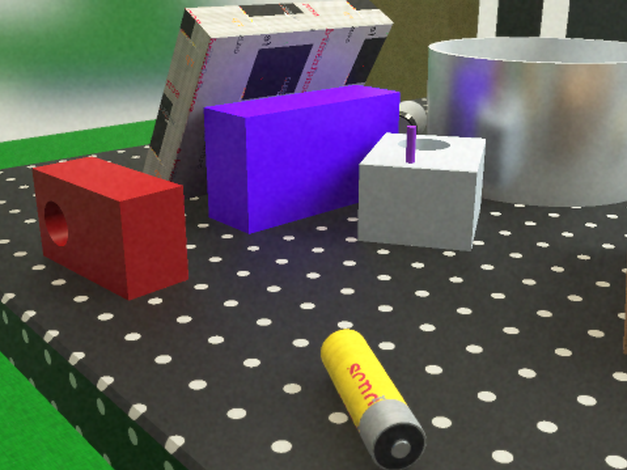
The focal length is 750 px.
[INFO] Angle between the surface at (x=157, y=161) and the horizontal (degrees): 90
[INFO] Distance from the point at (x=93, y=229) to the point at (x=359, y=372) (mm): 131
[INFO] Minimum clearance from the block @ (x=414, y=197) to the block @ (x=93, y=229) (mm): 81
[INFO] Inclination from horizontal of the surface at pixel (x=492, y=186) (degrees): 86
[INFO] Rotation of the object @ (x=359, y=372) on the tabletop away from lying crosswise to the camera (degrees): 76
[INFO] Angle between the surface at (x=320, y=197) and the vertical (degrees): 0
